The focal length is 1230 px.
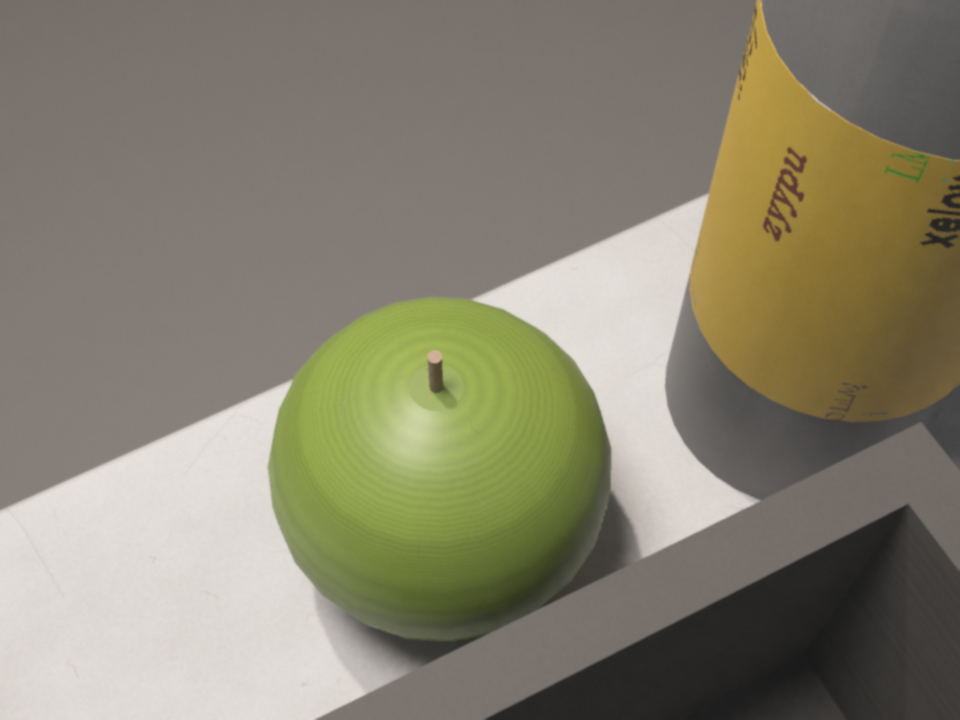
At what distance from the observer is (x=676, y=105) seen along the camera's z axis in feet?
4.533

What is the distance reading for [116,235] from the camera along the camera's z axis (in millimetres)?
1283

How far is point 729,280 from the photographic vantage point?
227 millimetres

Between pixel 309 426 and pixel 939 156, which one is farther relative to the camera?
pixel 309 426

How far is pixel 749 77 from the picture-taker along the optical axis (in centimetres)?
19.8

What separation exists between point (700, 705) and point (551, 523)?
56mm

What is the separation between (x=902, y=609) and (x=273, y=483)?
114mm

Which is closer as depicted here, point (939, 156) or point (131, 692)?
point (939, 156)

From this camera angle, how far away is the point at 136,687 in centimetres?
24.9

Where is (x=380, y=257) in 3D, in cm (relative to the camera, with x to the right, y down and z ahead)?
(-10.3, -10.6, 126.9)

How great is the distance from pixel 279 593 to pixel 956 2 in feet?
0.575

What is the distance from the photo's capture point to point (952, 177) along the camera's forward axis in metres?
0.176

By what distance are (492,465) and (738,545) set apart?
4.6cm

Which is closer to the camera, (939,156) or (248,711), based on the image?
(939,156)

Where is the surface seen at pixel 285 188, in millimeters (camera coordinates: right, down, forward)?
(-209, -184, 1317)

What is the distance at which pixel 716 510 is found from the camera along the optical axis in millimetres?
270

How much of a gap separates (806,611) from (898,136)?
8.8 cm

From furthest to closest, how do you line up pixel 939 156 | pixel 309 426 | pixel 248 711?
1. pixel 248 711
2. pixel 309 426
3. pixel 939 156

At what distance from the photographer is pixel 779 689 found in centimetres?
24.6

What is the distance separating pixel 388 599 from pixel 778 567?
7.1 centimetres

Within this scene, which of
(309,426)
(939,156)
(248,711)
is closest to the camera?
(939,156)

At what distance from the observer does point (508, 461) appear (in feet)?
0.695

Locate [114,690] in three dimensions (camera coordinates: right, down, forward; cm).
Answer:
(-7.4, 6.7, 24.9)
